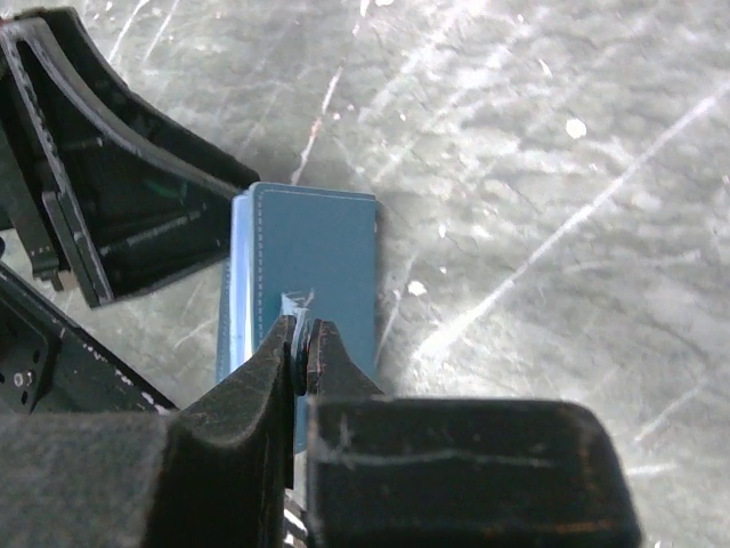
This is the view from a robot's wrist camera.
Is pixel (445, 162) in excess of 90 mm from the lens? yes
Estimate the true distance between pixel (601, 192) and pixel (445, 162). 66 mm
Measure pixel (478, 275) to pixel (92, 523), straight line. 208 mm
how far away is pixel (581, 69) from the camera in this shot 208 mm
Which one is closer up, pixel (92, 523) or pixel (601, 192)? pixel (92, 523)
